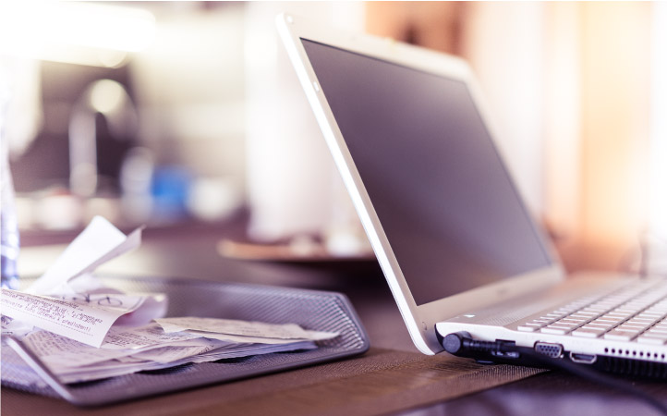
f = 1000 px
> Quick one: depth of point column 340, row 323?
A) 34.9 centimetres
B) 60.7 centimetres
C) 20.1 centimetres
B
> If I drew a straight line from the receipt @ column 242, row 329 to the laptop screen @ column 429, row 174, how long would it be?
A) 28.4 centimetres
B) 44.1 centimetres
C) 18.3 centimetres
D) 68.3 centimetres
C
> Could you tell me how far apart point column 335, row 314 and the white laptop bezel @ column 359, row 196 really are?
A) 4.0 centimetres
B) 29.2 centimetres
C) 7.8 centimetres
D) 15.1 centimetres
C
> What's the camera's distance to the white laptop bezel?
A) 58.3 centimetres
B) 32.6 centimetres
A
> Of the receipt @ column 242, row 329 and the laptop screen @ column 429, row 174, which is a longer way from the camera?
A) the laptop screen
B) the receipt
A
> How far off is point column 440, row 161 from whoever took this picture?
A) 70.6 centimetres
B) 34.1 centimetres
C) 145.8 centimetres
A
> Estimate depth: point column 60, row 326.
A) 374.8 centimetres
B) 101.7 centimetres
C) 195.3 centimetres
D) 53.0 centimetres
D
